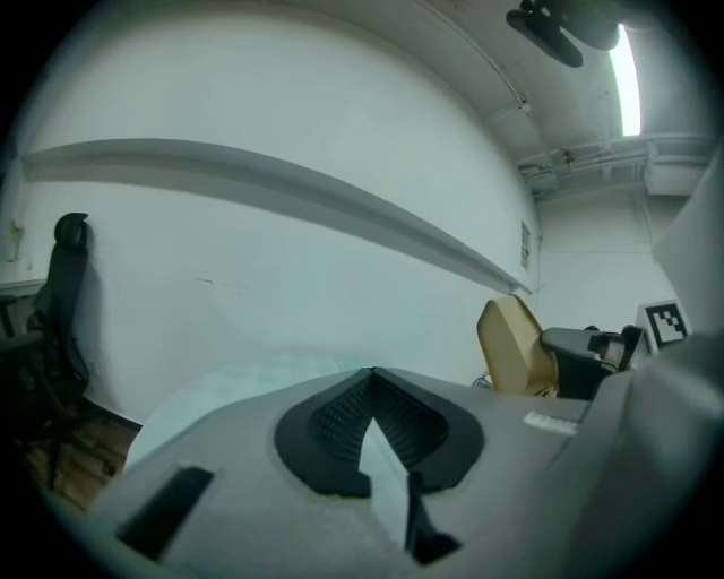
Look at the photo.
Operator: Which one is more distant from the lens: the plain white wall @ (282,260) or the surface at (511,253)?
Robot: surface at (511,253)
